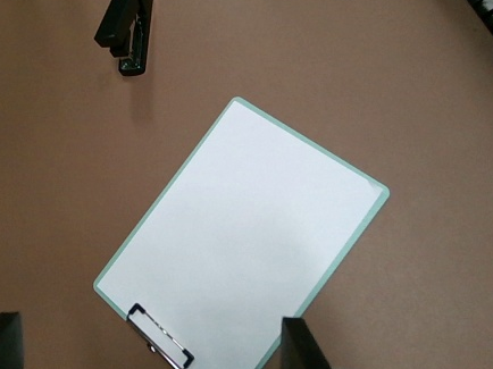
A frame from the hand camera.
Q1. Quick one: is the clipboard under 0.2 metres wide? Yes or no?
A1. No.

